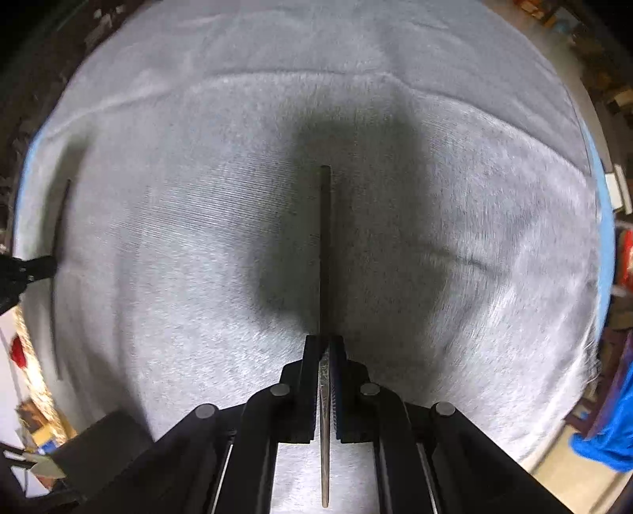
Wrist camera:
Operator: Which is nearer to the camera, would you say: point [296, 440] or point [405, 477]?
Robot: Point [405, 477].
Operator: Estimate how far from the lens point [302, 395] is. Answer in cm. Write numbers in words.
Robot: Eight centimetres.
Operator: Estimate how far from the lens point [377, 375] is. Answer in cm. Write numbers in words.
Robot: Twelve centimetres.
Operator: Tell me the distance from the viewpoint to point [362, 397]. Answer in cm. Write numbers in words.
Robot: Seven centimetres.
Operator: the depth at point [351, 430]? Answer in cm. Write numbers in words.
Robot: Six centimetres.
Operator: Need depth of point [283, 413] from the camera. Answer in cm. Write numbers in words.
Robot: Seven centimetres.
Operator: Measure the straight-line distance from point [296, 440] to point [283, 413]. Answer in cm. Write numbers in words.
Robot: One centimetre.
